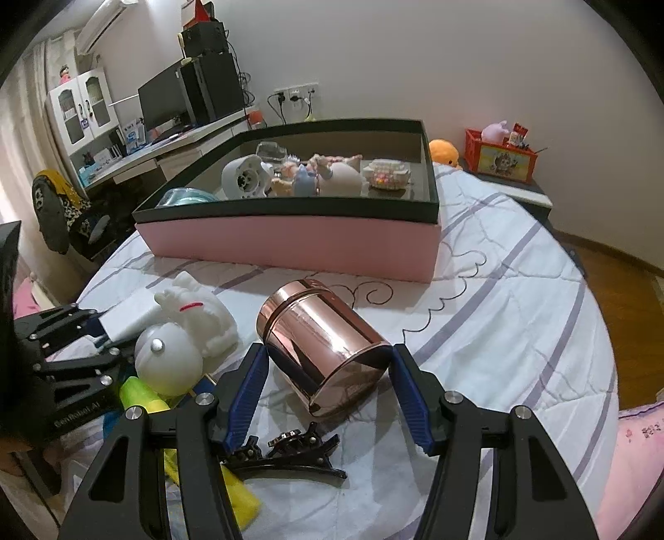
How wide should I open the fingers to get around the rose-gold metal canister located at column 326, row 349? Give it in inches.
1.6

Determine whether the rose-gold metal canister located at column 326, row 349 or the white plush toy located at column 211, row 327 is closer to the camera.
rose-gold metal canister

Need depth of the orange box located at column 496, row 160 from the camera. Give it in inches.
32.1

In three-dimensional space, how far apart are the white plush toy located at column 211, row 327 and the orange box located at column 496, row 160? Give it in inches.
46.6

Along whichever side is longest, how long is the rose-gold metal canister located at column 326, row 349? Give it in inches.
2.4

